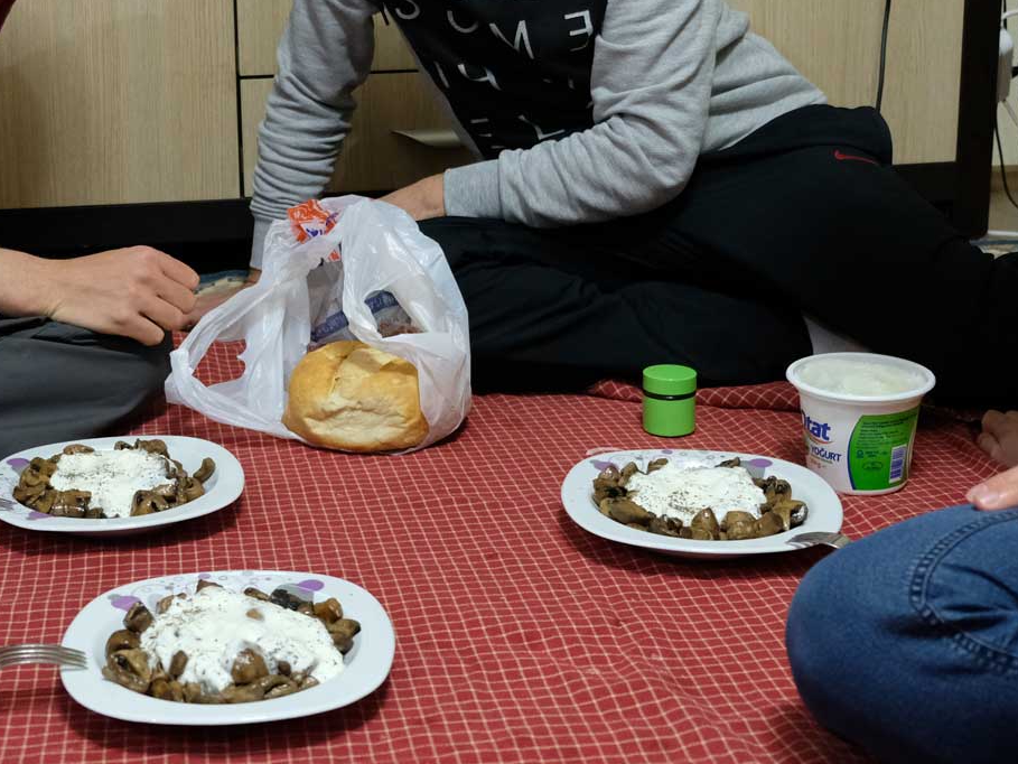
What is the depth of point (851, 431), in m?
1.396
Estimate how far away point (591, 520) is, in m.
1.284
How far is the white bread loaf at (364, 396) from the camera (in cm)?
155.4
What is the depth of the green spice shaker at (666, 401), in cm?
157.6
